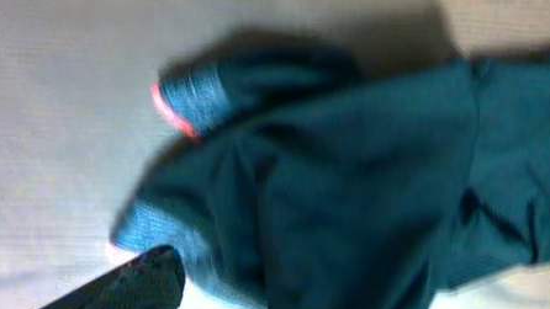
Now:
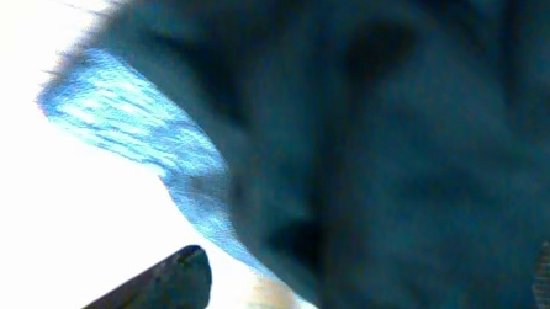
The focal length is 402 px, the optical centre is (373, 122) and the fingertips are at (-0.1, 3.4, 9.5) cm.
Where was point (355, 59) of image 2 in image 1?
[259, 173]
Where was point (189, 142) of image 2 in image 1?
[189, 238]
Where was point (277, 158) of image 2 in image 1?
[234, 233]
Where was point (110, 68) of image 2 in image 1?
[143, 211]
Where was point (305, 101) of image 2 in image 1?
[241, 201]
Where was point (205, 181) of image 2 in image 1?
[202, 258]
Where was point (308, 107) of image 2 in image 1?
[243, 203]
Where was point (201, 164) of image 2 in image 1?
[198, 249]
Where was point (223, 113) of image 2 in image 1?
[203, 218]
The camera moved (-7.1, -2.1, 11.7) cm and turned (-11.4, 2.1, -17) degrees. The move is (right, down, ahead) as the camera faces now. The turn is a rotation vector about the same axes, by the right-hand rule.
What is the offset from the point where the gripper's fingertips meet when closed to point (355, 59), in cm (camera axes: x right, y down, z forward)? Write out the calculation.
In image 1: (259, 173)
Lens distortion: small
Without the rotation = (259, 173) rotated by (11.4, -2.1, 17) degrees = (244, 56)
Shift in x = 244 - 355 = -111 px
Pixels from centre = 244 - 373 = -129 px
Depth = (focal length × move right - pixels from centre × move ahead) / shift = (402 × (-7.1) - (-129) × 11.7) / (-111) = (-2854.2 - (-1509.3)) / (-111) = -1344.9 / (-111) = 12.1 cm
Right of the camera = (x - centre x) × depth / focal length = (355 - 373) × 12.1 / 402 = -0.5 cm
Down from the camera = (y - centre y) × depth / focal length = (59 - 122) × 12.1 / 402 = -1.9 cm
From the fingertips = (right, down, depth) - fingertips = (-0.5, -1.9, 12.1) - (-0.1, 3.4, 9.5) = (-0.4, -5.3, 2.6) cm
Between the fingers? no
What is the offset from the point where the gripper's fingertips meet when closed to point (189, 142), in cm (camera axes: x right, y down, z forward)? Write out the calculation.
In image 1: (189, 238)
Lens distortion: small
Without the rotation = (189, 238) rotated by (11.4, -2.1, 17) degrees = (161, 98)
Shift in y = 98 - 142 = -44 px
Pixels from centre = 98 - 122 = -24 px
Depth = (focal length × move down - pixels from centre × move ahead) / shift = (402 × (-2.1) - (-24) × 11.7) / (-44) = (-844.2 - (-280.8)) / (-44) = -563.4 / (-44) = 12.8 cm
Right of the camera = (x - centre x) × depth / focal length = (189 - 373) × 12.8 / 402 = -5.9 cm
Down from the camera = (y - centre y) × depth / focal length = (142 - 122) × 12.8 / 402 = 0.6 cm
From the fingertips = (right, down, depth) - fingertips = (-5.9, 0.6, 12.8) - (-0.1, 3.4, 9.5) = (-5.8, -2.8, 3.3) cm
Between the fingers? no
